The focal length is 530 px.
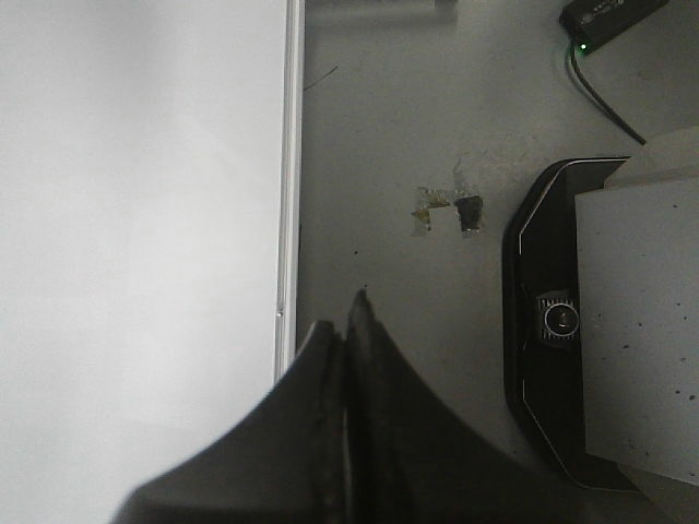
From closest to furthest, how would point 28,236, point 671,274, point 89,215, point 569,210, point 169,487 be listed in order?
point 169,487
point 28,236
point 89,215
point 671,274
point 569,210

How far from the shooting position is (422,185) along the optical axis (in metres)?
1.062

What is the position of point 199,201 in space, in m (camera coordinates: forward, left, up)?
(0.333, 0.094, 0.023)

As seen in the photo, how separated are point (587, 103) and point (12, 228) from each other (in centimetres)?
103.6

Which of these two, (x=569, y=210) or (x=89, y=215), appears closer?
(x=89, y=215)

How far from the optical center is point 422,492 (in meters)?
0.061

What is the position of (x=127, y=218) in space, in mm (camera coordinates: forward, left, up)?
(298, 123, 10)

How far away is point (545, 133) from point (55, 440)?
0.992 m

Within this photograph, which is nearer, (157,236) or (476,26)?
(157,236)

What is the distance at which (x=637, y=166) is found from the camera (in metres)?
0.852

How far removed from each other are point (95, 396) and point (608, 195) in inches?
29.04

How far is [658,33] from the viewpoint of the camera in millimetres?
1061

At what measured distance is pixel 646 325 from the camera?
657 mm

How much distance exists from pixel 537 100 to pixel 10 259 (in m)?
1.002

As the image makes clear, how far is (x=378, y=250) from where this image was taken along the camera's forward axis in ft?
3.475

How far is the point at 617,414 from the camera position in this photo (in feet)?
2.307

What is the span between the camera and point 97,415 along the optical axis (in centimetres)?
28.1

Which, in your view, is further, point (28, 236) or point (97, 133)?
point (97, 133)

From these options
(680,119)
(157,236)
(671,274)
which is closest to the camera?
(157,236)

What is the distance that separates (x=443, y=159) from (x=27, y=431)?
2.982 feet

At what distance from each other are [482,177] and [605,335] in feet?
1.344

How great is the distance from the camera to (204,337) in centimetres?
33.1

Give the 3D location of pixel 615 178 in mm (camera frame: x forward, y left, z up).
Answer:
(907, -445, 100)
